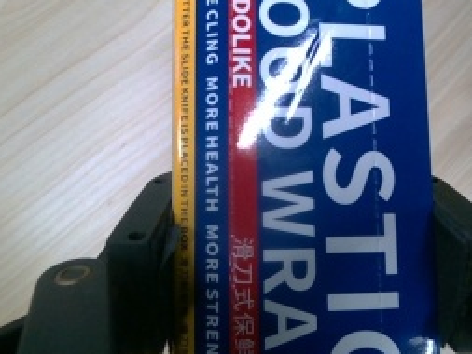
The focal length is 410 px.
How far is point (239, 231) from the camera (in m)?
0.08
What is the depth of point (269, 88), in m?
0.08
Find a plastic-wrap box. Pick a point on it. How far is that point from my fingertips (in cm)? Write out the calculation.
Where the fingertips would meet: at (290, 196), depth ≈ 11.2 cm
Plastic-wrap box: at (301, 192), depth ≈ 8.1 cm
Forward = object depth - fingertip depth = 8.1 - 11.2 = -3.1 cm
Right of the fingertips ≈ -0.1 cm
Down from the fingertips ≈ -0.3 cm
Total distance = √(forward² + right² + down²) = √((-3.1)² + (-0.1)² + (-0.3)²) = 3.1 cm
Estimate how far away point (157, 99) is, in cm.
25.9
